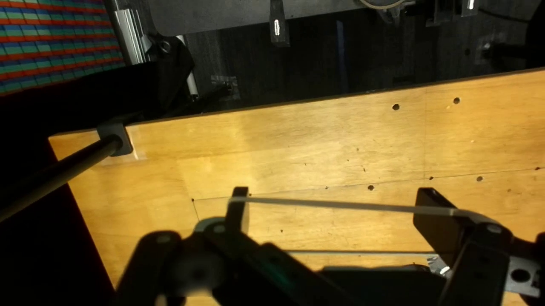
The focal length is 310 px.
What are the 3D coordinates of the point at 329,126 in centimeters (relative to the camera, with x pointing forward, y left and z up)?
(46.9, -8.3, 4.2)

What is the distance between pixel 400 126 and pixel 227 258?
1.360ft

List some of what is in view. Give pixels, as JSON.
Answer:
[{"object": "elastic rubber", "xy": [340, 205]}]

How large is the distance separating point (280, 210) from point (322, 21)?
3.104ft

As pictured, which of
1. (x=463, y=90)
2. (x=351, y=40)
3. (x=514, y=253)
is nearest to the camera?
(x=514, y=253)

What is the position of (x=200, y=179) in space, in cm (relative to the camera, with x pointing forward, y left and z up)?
(53.3, 12.5, -4.3)

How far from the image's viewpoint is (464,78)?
0.430 meters

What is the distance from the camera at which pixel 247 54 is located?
1.312m

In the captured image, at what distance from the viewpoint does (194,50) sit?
1.341 meters

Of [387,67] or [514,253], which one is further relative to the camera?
[387,67]

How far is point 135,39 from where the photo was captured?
121.4 cm

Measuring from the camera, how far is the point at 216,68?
135.5cm

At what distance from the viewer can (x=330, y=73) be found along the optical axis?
1303 mm

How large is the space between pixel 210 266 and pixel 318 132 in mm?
380

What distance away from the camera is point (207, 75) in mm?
1374

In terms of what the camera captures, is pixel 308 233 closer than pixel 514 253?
No

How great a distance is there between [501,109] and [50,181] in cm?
59.5

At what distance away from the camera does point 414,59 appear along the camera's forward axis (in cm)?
124.6
